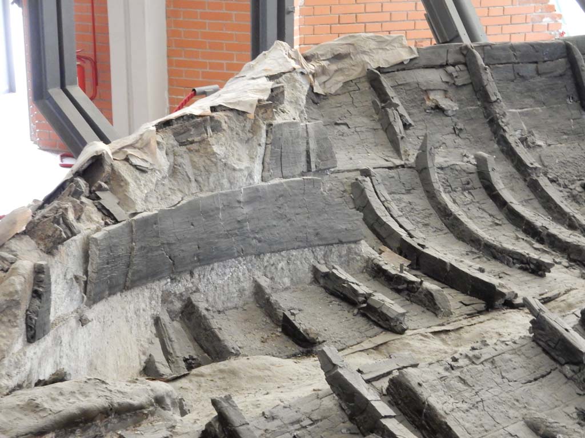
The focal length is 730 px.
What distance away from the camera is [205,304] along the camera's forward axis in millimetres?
3641

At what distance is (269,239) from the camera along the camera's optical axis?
392 centimetres

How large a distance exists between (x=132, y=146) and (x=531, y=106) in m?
3.54

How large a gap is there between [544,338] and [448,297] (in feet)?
3.40

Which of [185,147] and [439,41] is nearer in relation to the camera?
[185,147]

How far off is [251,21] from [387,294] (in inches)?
148

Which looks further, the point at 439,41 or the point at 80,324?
the point at 439,41

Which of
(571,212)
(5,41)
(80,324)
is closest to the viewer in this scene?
(80,324)

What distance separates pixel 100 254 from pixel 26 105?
9187 millimetres

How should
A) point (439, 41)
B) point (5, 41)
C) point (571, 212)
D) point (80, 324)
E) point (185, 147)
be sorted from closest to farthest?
point (80, 324), point (185, 147), point (571, 212), point (439, 41), point (5, 41)

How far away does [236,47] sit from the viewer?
30.6ft

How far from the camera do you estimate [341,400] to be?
259 centimetres

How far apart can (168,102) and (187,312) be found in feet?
21.0

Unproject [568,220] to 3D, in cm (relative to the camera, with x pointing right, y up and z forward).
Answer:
(188, -1, 500)

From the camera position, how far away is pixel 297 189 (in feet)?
13.3

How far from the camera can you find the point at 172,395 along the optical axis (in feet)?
8.75

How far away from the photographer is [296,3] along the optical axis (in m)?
9.50

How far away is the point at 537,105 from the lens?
5.86 metres

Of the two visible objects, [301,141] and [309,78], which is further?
[309,78]

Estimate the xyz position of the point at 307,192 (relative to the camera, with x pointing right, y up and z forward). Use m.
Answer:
(0.08, 0.15, 4.08)

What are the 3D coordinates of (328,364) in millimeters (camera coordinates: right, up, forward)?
(130, -528, 2658)

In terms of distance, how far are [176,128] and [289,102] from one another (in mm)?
1177

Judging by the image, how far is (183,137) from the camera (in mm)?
3822
